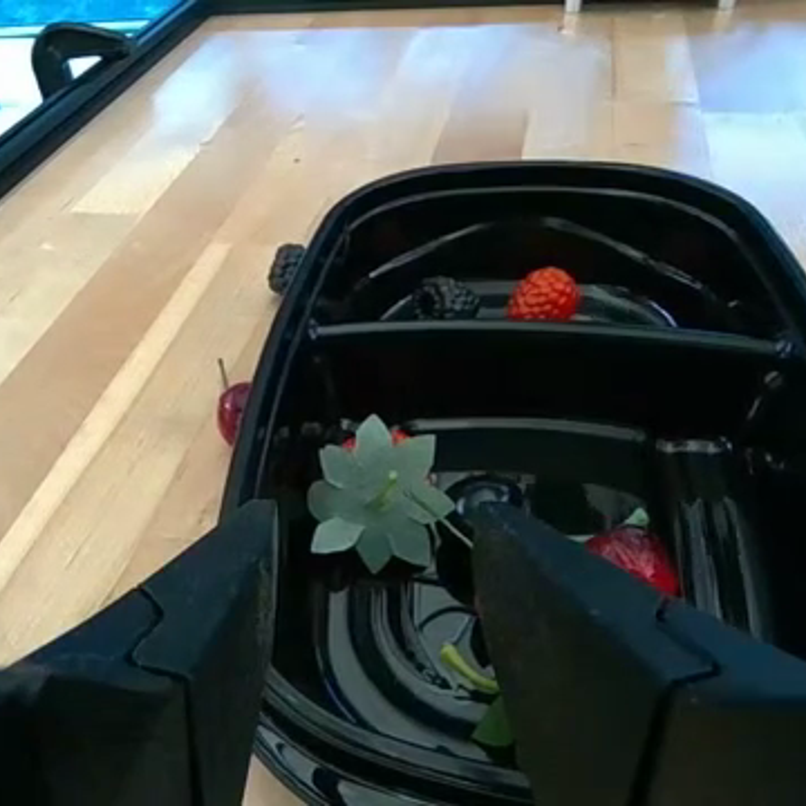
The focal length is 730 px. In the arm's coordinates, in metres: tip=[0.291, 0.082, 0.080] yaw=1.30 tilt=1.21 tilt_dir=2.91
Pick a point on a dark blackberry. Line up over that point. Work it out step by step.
Dark blackberry: pixel (444, 301)
Spot straight below the gripper: (397, 779)
Error right in the picture ≈ 0.032 m
Error up in the picture ≈ 0.165 m
Picture right, in the arm's axes = (cos(yaw), sin(yaw)) = (cos(1.30), sin(1.30)) = (0.267, 0.964)
Picture up, in the arm's axes = (-sin(yaw), cos(yaw)) = (-0.964, 0.267)
Move = error right · picture right + error up · picture up = 0.032 · (0.267, 0.964) + 0.165 · (-0.964, 0.267) = (-0.151, 0.075) m
New position = tip + move = (0.291, 0.082) + (-0.151, 0.075) = (0.140, 0.157) m
Length of the move = √((-0.151)² + 0.075²) = 0.169 m
Lined up before moving (within 0.02 m)? 0.169 ≥ 0.02, so no
